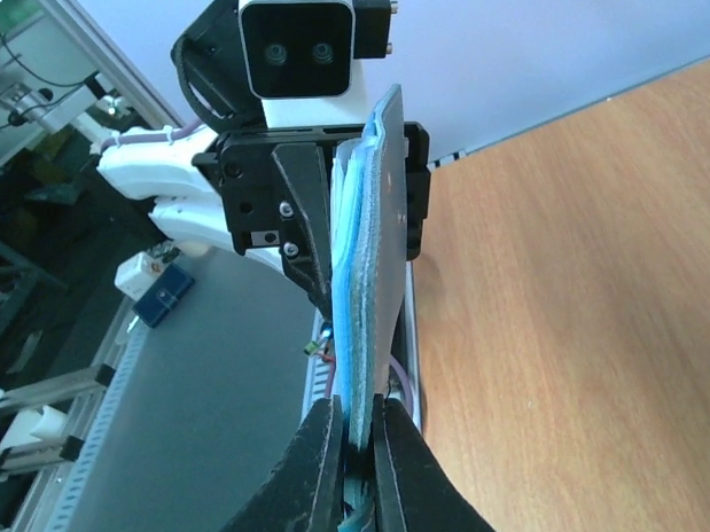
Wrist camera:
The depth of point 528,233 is 48.8 centimeters.
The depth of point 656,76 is 59.7 centimeters.
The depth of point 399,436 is 7.3 centimeters.
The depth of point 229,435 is 51.4 centimeters.
